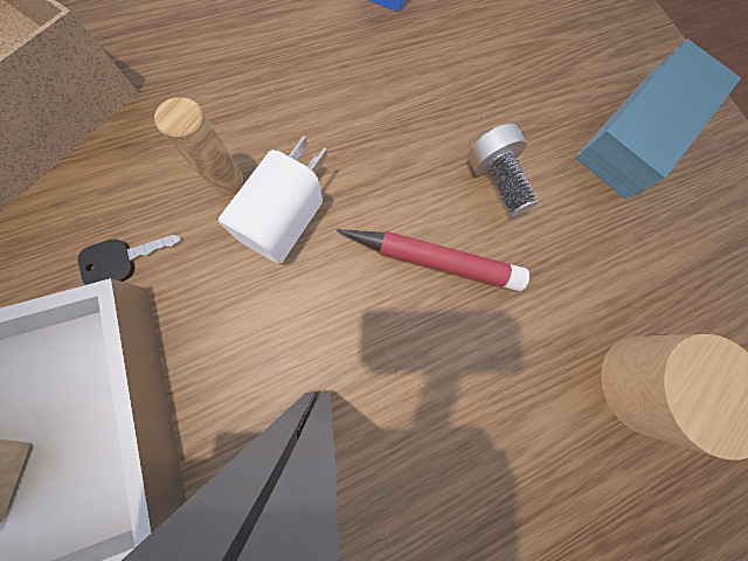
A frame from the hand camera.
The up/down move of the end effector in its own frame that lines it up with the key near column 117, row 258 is 0.07 m up.
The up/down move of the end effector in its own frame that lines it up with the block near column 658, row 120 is 0.15 m up.
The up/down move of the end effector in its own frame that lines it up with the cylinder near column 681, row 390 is 0.01 m up.
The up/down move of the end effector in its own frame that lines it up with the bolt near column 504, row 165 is 0.12 m up.
